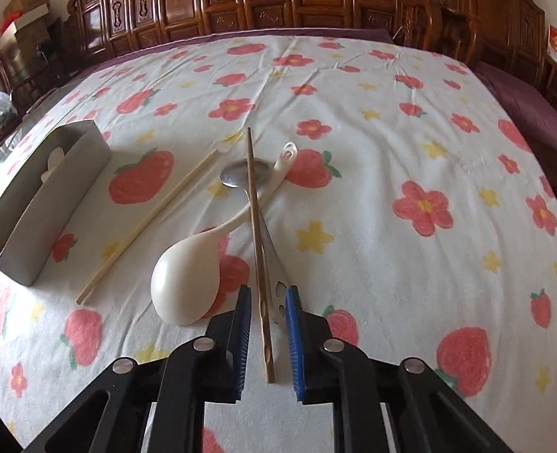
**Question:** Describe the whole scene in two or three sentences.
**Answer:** A black two-fingered gripper reaches over a table covered with a white cloth printed with strawberries and flowers. A white ladle, a metal spoon, a dark brown stick and a pale stick lie on the cloth, with a grey box at the left edge. Carved wooden seating stands behind the table.

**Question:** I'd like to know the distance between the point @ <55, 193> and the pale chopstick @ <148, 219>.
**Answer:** 122 mm.

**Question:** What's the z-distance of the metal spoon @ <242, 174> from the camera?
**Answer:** 228 mm.

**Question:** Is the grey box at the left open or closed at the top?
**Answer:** The grey box is open at the top.

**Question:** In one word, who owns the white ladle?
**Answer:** Unknown

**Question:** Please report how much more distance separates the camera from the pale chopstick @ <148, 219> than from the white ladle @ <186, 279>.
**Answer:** 55 mm.

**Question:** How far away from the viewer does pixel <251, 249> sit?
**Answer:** 186 mm.

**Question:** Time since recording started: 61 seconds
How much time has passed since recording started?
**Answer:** 61 seconds

